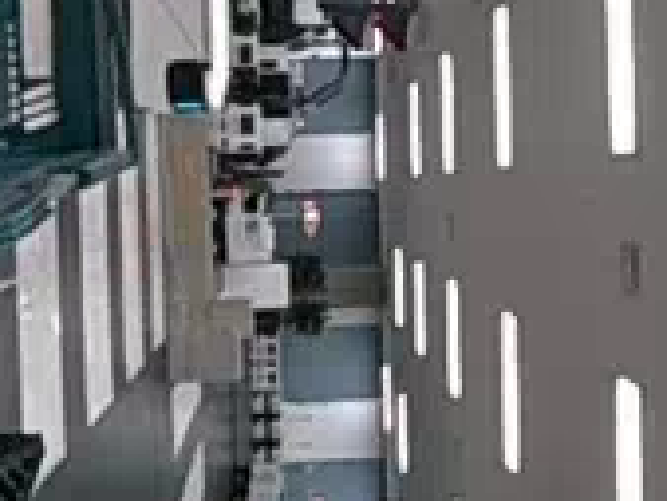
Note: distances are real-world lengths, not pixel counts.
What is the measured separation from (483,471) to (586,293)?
3238 mm

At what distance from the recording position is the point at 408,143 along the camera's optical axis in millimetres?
10590

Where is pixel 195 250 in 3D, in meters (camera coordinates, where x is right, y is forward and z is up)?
(-1.201, 7.529, 0.011)

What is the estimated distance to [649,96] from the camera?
3983mm

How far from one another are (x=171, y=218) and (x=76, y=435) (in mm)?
3044

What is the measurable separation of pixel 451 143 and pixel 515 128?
2259 millimetres

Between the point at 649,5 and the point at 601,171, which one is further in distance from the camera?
the point at 601,171

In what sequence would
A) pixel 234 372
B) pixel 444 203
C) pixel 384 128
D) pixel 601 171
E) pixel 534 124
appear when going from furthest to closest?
pixel 384 128 > pixel 444 203 > pixel 234 372 > pixel 534 124 > pixel 601 171

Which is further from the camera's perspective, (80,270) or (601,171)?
(601,171)

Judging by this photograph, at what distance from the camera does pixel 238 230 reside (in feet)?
31.704

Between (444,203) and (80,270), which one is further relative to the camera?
(444,203)

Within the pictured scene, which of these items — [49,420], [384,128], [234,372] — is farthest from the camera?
[384,128]

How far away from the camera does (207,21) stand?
3.673 m

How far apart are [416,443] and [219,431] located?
7.754 feet

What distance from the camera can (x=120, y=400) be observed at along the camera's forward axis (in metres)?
4.851

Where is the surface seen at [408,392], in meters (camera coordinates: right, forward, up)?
(0.931, 10.690, -1.742)

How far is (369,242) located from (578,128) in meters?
6.793

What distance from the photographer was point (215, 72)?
3.765 metres

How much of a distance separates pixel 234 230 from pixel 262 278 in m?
1.246

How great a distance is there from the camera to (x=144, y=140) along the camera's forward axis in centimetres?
564.6

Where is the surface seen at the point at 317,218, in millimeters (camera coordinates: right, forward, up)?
(-209, 11670, 445)

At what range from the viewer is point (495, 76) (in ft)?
22.201

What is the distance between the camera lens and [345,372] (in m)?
11.846
